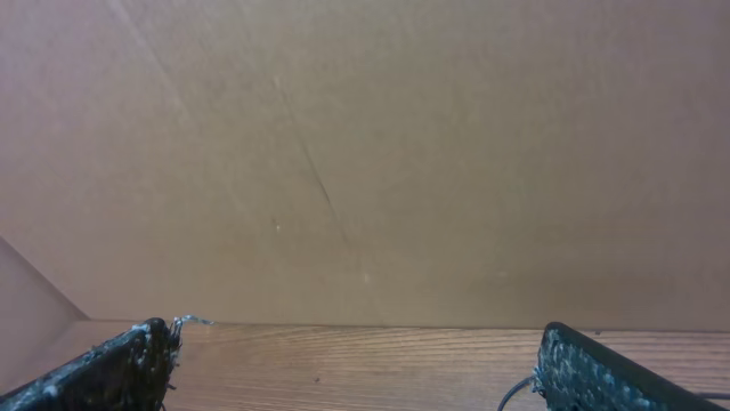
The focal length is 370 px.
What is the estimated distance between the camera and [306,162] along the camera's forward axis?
45.0 cm

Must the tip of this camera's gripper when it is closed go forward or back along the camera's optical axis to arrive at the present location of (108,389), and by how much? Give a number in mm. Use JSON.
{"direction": "back", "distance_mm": 26}

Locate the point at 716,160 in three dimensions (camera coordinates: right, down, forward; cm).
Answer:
(31.1, -3.8, 32.1)

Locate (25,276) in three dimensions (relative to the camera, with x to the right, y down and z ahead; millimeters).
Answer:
(-812, 176, 886)

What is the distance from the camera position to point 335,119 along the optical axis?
1.320ft

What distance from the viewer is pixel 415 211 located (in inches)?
17.69

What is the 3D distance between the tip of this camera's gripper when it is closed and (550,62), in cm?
30.8

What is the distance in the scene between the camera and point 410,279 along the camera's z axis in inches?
20.57

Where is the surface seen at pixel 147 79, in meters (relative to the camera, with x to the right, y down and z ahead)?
(-0.253, -0.148, 0.435)

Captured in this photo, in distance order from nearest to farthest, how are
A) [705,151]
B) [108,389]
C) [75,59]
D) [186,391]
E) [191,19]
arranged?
[108,389] → [705,151] → [191,19] → [75,59] → [186,391]

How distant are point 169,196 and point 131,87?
0.173 m

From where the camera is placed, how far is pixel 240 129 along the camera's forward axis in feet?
1.461

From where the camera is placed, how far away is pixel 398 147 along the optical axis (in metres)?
0.403

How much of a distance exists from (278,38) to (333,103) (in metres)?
0.082

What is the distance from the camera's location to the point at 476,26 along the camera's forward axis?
0.307 m

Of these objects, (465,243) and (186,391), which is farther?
(186,391)

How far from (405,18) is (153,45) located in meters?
0.280

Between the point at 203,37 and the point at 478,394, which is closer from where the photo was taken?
the point at 203,37

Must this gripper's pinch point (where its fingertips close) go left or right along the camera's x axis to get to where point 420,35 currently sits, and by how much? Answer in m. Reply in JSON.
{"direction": "right", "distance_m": 0.052}

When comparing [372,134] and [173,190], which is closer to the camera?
[372,134]

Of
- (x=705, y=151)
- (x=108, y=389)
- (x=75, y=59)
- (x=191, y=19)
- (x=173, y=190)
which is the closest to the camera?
(x=108, y=389)

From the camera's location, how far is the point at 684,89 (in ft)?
0.967

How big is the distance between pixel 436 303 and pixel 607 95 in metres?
0.341

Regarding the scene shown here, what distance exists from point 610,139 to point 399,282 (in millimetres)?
314

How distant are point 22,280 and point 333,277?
0.837m

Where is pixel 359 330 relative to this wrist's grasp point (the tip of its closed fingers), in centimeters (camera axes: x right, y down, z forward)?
(-0.3, 17.7, 52.5)

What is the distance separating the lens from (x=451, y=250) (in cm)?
47.1
